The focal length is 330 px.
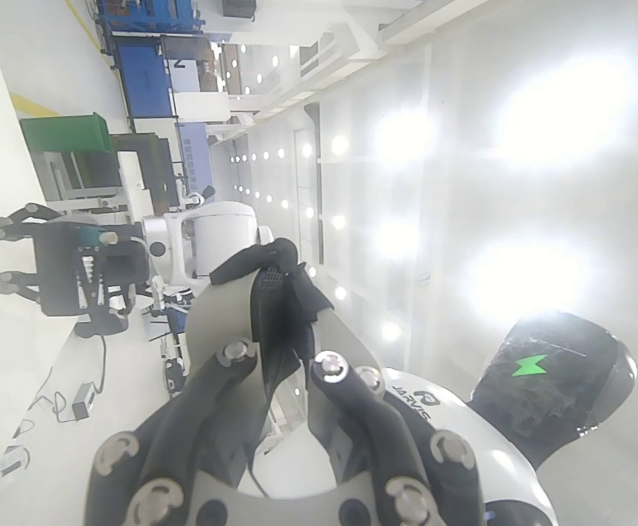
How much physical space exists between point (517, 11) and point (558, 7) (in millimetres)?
426

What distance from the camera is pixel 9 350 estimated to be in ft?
1.431

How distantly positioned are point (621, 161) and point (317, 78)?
4974 millimetres

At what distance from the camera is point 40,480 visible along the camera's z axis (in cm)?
150.4

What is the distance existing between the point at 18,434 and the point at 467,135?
497.3cm

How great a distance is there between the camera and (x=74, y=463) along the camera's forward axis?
1894 mm

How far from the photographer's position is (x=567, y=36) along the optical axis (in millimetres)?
3436

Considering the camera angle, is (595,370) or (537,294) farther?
(537,294)

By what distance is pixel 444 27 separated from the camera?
4.573m

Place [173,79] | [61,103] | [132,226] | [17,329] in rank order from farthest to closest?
[173,79]
[61,103]
[17,329]
[132,226]

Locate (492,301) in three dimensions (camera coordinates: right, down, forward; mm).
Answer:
(2103, 500, 4271)

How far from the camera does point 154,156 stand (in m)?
2.868

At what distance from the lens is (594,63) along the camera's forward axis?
3.271 metres

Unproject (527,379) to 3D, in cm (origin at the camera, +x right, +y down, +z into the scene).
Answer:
(32.8, 18.9, 55.1)

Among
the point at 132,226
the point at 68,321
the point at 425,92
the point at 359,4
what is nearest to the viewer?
the point at 132,226

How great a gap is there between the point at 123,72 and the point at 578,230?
22.318ft

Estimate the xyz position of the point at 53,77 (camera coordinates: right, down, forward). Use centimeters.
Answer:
(-236.2, -162.9, 284.2)

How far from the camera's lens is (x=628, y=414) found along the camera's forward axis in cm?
320.3

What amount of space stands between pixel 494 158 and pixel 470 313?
1.927 m

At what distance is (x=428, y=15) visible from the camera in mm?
4451

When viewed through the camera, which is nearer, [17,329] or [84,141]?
[17,329]

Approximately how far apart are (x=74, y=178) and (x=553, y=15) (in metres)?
4.662

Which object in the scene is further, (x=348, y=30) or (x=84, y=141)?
(x=348, y=30)
